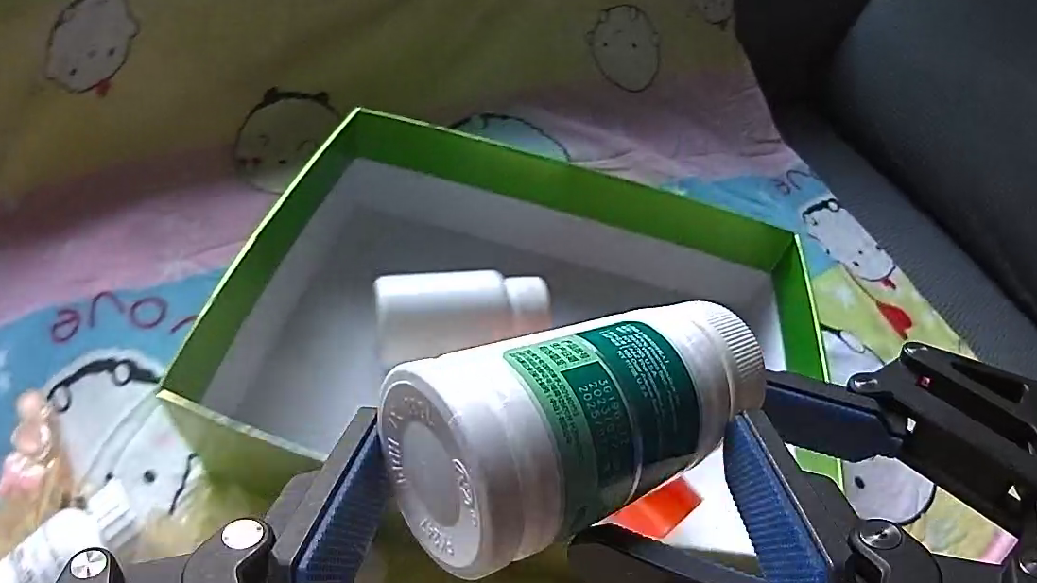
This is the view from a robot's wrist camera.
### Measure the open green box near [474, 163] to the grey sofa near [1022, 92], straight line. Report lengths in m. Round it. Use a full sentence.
Going straight from the open green box near [474, 163] to the grey sofa near [1022, 92] covers 0.66 metres.

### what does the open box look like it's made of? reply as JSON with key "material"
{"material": "cardboard"}

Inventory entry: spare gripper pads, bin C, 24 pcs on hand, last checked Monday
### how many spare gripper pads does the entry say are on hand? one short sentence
The entry lists 24 pcs on hand.

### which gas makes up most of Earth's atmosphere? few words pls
Nitrogen gas

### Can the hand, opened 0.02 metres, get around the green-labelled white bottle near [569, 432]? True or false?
False

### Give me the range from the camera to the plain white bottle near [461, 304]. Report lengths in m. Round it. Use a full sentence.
The plain white bottle near [461, 304] appears at a camera distance of 0.28 metres.

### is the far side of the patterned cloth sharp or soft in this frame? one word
Soft

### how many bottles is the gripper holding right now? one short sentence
The gripper is holding one bottle.

